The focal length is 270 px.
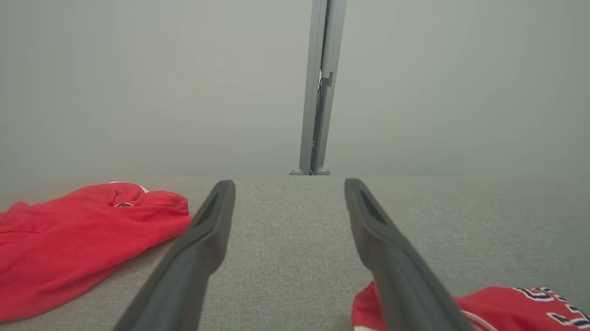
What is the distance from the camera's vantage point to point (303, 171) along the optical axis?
2.544ft

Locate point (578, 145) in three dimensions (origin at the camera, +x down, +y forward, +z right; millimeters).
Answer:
(-62, 797, 859)

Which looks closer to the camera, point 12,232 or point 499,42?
point 12,232

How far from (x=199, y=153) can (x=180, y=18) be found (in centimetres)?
31.3

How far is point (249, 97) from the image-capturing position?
2.174 feet

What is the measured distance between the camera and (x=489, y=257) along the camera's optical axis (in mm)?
288

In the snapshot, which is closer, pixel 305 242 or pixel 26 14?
pixel 305 242

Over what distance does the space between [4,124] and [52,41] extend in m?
0.261

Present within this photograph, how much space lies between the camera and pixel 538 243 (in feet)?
1.039

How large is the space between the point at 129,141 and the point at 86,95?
0.138 meters

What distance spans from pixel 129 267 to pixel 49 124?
0.626m

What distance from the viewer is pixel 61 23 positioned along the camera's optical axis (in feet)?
1.842

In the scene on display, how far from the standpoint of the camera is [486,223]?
34.8 centimetres

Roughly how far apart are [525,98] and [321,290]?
823 millimetres

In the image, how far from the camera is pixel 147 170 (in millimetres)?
719

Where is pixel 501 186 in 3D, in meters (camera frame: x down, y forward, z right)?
(0.036, 0.469, 0.358)

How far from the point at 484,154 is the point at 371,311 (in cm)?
78.9

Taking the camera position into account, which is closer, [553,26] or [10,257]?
[10,257]

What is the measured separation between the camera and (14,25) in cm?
55.4

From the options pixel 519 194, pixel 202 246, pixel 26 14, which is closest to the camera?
pixel 202 246

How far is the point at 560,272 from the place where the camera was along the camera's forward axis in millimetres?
274

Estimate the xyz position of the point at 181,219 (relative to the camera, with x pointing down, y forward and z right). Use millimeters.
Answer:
(58, 294, -122)

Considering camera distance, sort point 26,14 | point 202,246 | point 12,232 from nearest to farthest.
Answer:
1. point 202,246
2. point 12,232
3. point 26,14
